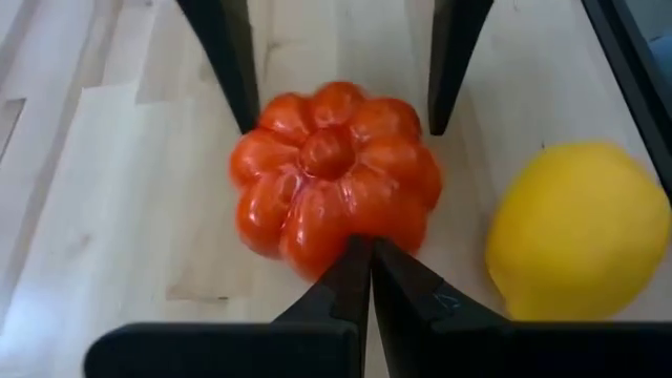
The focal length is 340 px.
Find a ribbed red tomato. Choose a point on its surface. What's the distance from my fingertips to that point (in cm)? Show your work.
Where the fingertips would meet: pixel (370, 251), depth ≈ 11.0 cm
Ribbed red tomato: pixel (337, 176), depth ≈ 11.2 cm
Ahead = object depth - fingertip depth = 11.2 - 11.0 = 0.2 cm
Right of the fingertips ≈ -1.1 cm
Down from the fingertips ≈ -2.4 cm
Total distance = √(ahead² + right² + down²) = √(0.2² + (-1.1)² + (-2.4)²) = 2.6 cm
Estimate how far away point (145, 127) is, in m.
0.207
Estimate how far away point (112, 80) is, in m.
0.228
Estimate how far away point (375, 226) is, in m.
0.106
